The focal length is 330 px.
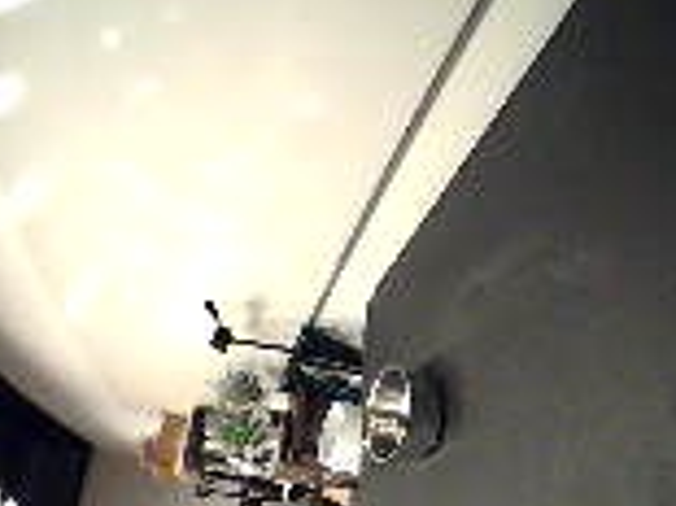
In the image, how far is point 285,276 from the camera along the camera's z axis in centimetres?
114.6

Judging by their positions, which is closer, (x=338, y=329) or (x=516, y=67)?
(x=516, y=67)

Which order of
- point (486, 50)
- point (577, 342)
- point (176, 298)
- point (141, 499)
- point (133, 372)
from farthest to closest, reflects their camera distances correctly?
point (141, 499), point (133, 372), point (176, 298), point (486, 50), point (577, 342)

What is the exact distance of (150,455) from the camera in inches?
80.49

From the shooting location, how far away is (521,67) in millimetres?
629

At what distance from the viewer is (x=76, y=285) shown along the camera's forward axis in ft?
4.15

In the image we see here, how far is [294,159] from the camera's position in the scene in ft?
2.79

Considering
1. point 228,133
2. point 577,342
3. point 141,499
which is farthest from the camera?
point 141,499

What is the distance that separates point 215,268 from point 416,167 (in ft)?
2.41

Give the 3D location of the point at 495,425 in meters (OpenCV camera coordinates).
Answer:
(0.221, 0.230, 0.398)

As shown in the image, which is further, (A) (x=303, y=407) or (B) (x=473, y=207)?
(A) (x=303, y=407)

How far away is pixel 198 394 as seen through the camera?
200.3 cm

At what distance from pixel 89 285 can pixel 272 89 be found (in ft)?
3.84

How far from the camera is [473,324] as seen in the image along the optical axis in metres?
0.54

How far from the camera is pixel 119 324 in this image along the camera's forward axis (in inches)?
57.39

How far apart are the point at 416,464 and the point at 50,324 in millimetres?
2067

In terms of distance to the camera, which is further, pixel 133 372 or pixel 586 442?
pixel 133 372

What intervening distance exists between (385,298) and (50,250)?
1326 millimetres

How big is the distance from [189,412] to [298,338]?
158.3 cm

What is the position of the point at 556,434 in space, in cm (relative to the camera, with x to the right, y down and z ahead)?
(25.1, 19.2, 30.1)

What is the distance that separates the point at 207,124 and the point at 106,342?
1480mm

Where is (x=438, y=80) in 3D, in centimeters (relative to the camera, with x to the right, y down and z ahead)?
(21.4, -38.5, 70.3)

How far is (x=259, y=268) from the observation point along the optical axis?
113.0 cm
